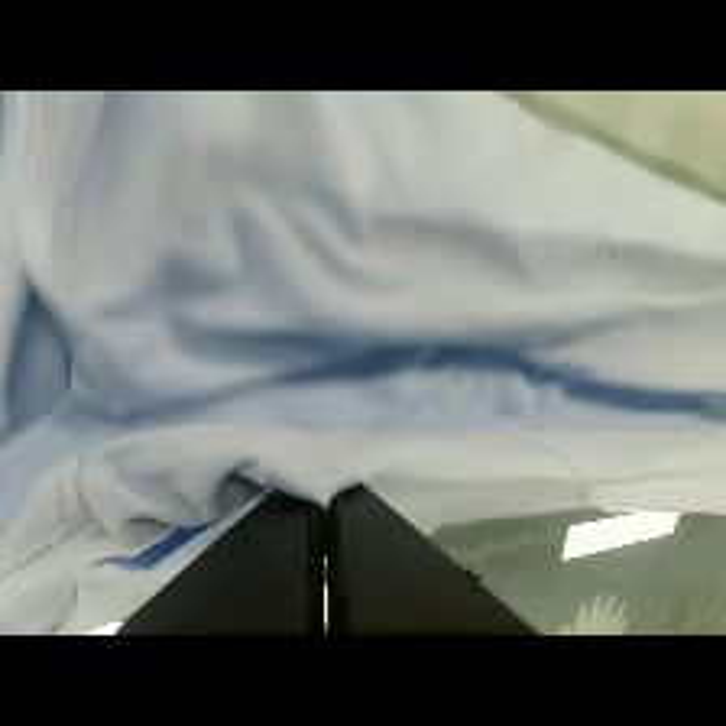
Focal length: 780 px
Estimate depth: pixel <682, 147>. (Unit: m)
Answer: The camera is 0.441 m from pixel <682, 147>.
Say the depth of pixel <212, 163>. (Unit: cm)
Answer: 26.3 cm from the camera.
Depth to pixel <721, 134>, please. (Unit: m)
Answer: The depth is 0.463 m.
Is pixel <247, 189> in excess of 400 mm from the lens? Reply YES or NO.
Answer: NO.
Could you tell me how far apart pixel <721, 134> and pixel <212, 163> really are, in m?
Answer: ~0.344 m
